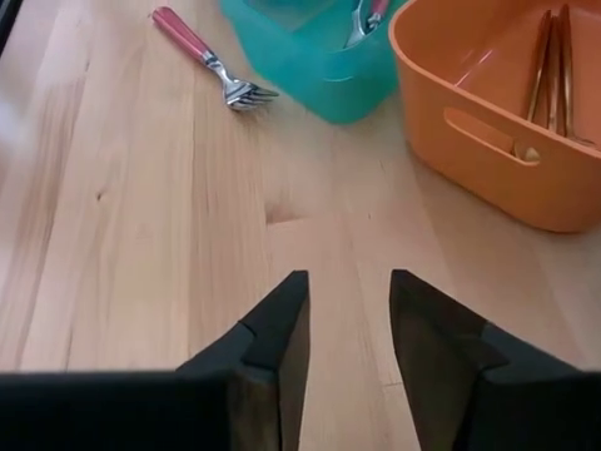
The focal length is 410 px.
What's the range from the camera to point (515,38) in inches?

11.0 inches

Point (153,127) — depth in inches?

11.8 inches

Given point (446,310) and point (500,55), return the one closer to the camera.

point (446,310)

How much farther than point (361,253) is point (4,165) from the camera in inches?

3.1 inches

